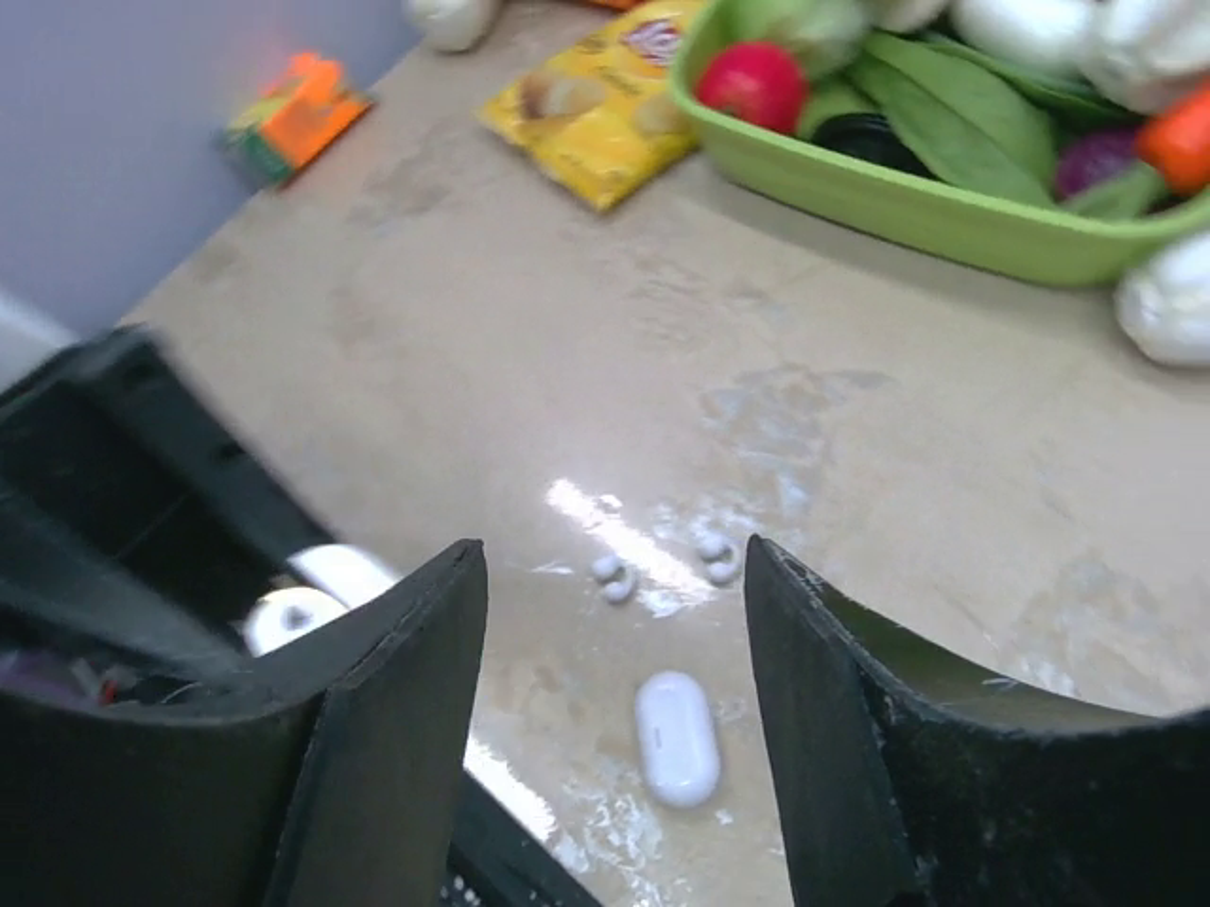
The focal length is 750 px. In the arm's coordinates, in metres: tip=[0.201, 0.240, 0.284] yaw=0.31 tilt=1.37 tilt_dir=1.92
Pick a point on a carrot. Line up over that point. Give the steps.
Carrot: pixel (1175, 142)
Going straight down, the gripper lands at: (739, 741)
Error right in the image ≈ 0.259 m
Error up in the image ≈ 0.277 m
Image right, in the arm's axes = (cos(yaw), sin(yaw)) = (cos(0.31), sin(0.31)) = (0.952, 0.305)
Image up, in the arm's axes = (-sin(yaw), cos(yaw)) = (-0.305, 0.952)
Move = error right × image right + error up × image up = 0.259 × (0.952, 0.305) + 0.277 × (-0.305, 0.952) = (0.162, 0.343) m
Target = tip + move = (0.201, 0.240) + (0.162, 0.343) = (0.363, 0.583) m
Distance to move = √(0.162² + 0.343²) = 0.379 m
Lined up to begin with (within 0.02 m)? 0.379 ≥ 0.02, so no
